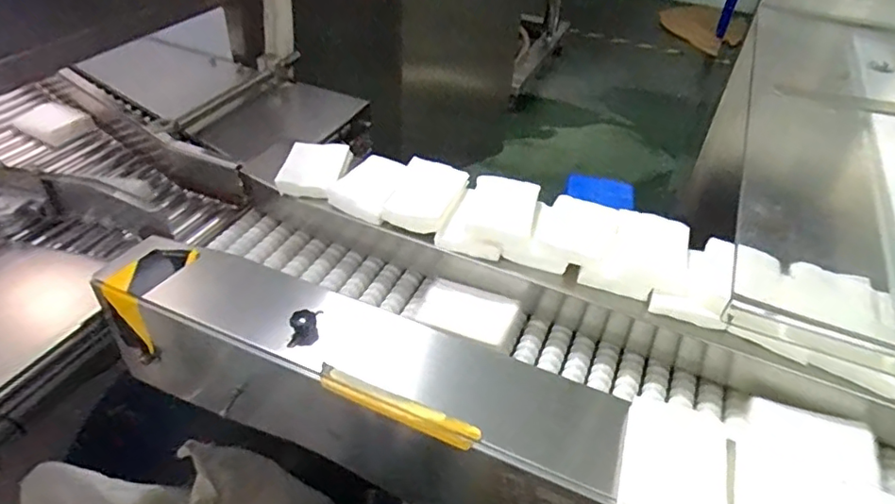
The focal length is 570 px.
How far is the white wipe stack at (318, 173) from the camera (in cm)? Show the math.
Edge pixels: (279, 170), (346, 170)
Physical size ~ 8.5 cm
Size in the image = 346 - 279 = 67 px
Depth = focal length * physical size / size in the image = 570 * 8.5 / 67 = 72.3 cm
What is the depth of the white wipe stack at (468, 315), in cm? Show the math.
Edge pixels: (422, 297), (520, 329)
Physical size ~ 11.3 cm
Size in the image = sqrt((520 - 422)**2 + (329 - 297)**2) = 103 px
Depth = focal length * physical size / size in the image = 570 * 11.3 / 103 = 62.5 cm
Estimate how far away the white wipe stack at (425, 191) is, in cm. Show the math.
Edge pixels: (445, 164), (406, 230)
Physical size ~ 9.0 cm
Size in the image = sqrt((445 - 406)**2 + (230 - 164)**2) = 77 px
Depth = focal length * physical size / size in the image = 570 * 9.0 / 77 = 66.6 cm
